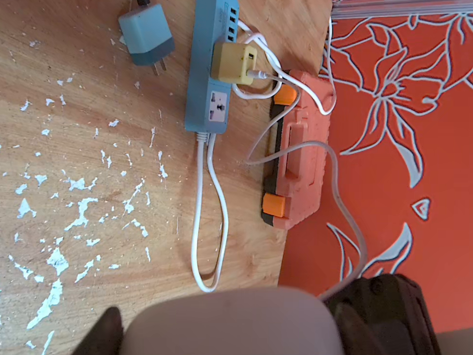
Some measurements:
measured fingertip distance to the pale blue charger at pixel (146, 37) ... 10.2 inches
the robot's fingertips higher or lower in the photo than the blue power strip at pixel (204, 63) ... lower
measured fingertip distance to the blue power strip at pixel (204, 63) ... 12.5 inches
